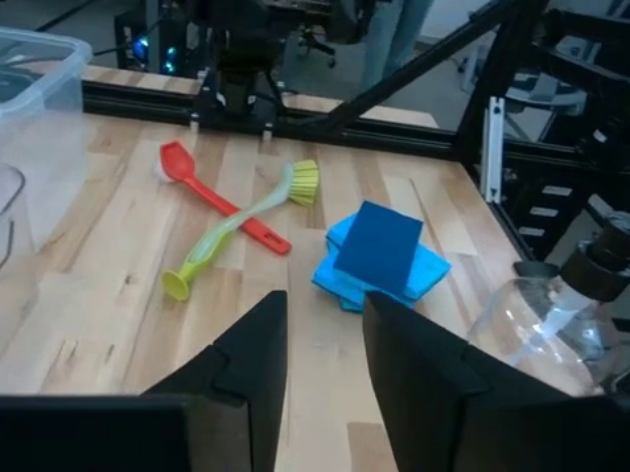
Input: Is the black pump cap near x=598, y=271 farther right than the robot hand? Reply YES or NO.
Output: YES
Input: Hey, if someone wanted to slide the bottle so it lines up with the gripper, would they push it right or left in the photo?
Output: left
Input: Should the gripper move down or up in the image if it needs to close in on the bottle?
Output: down
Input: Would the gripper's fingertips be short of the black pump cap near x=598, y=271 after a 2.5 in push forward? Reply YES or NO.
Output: YES
